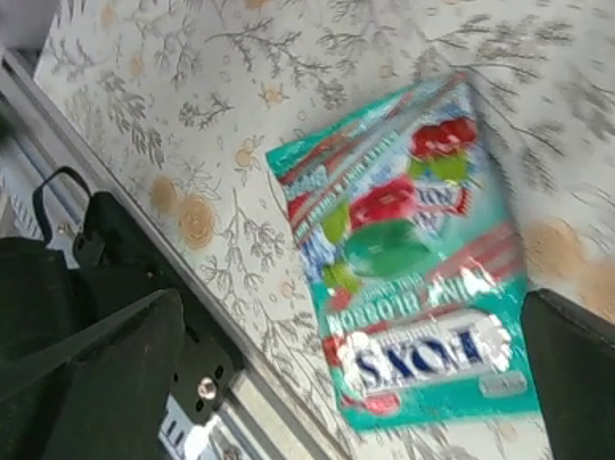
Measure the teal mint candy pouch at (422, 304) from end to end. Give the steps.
Actual size ~ 17.0 cm
Opposite edges: (366, 108), (455, 417)
Size in pixels = sqrt((455 - 366)**2 + (417 - 108)**2) = 322 px
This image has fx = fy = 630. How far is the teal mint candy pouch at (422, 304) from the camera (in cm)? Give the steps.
Depth = focal length * actual size / size in pixels = 630 * 17.0 / 322 = 33.3 cm
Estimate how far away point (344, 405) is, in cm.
35.7
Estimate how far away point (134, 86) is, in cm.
48.2
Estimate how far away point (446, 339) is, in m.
0.312
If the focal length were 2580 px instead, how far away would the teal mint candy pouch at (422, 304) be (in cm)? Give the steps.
Depth = focal length * actual size / size in pixels = 2580 * 17.0 / 322 = 136.2 cm
